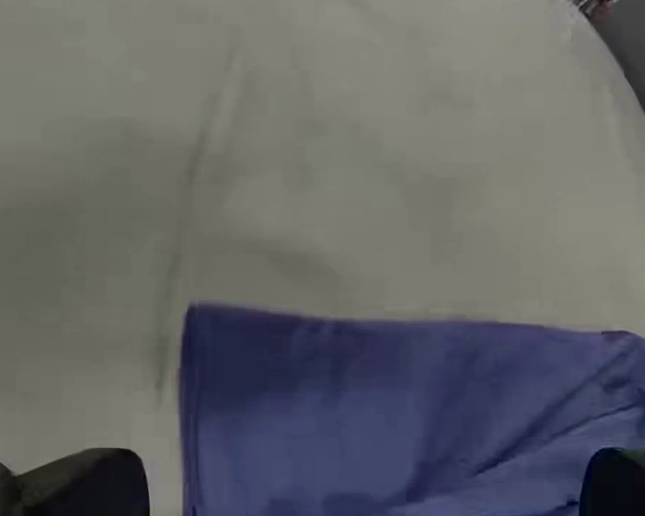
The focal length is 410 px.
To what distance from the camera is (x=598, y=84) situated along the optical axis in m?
0.643

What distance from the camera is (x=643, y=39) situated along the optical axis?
918 millimetres

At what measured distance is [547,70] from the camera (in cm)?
46.9

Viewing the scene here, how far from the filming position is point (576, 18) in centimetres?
87.6
